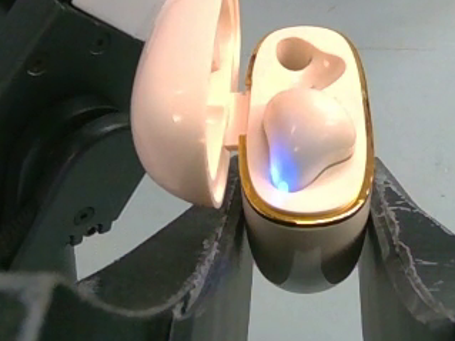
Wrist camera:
Edge to edge, how wide is the cream earbud at (x=307, y=121)?
Answer: 1.5 centimetres
Estimate the camera's range to the cream earbud at (x=307, y=121).
Answer: 9.9 centimetres
Find the distance between the cream charging case at (x=194, y=119) and the camera.
Answer: 9.1 centimetres
